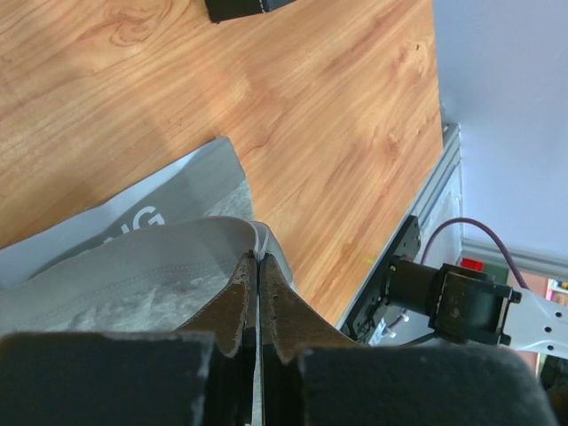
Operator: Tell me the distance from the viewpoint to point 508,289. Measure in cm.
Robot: 42.0
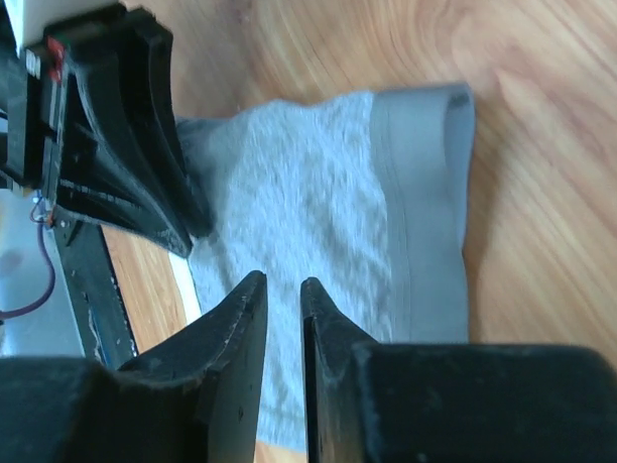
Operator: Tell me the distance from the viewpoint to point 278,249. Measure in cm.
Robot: 22.2
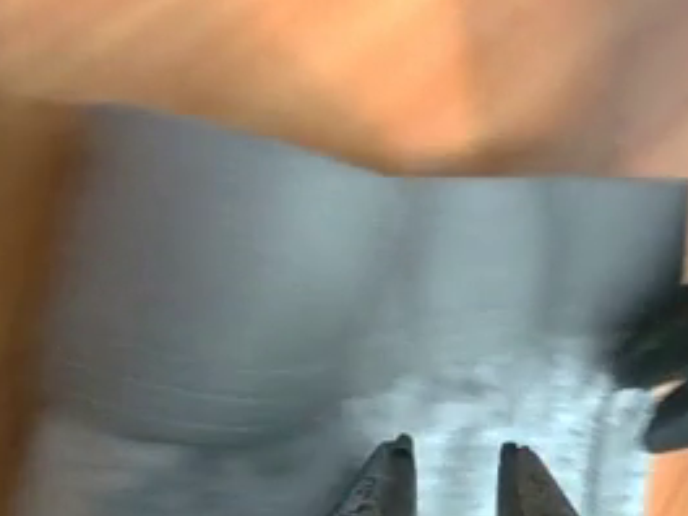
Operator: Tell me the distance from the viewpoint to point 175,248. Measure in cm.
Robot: 13.7
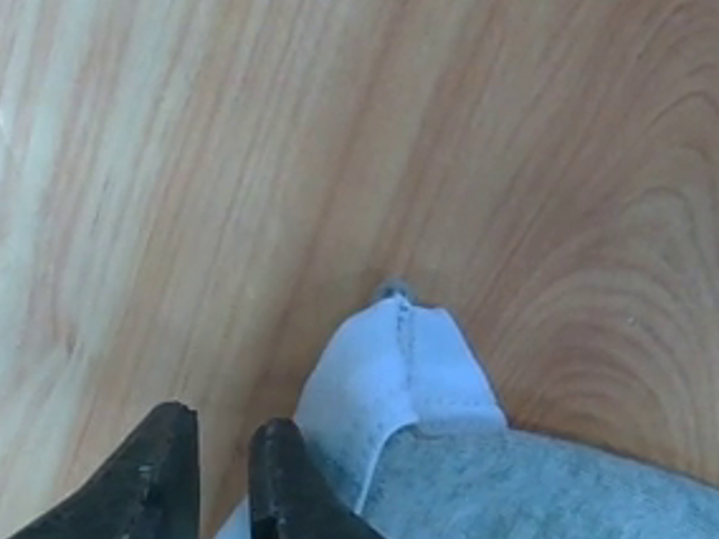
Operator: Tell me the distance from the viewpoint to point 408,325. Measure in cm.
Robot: 15.4
